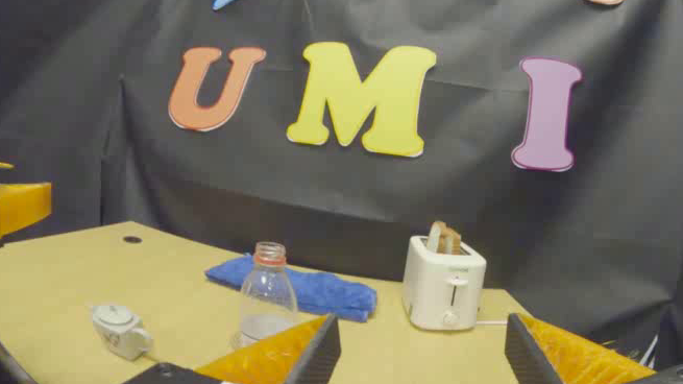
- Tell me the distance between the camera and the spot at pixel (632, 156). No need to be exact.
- 21 inches.
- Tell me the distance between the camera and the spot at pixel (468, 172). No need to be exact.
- 29 inches.
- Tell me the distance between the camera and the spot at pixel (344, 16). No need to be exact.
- 33 inches.
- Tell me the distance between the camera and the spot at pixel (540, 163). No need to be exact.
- 25 inches.
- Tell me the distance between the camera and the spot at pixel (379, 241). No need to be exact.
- 32 inches.
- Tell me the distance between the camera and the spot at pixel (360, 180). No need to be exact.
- 32 inches.
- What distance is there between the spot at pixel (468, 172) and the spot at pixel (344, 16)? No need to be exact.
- 24 inches.
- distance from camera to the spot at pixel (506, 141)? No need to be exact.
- 27 inches.
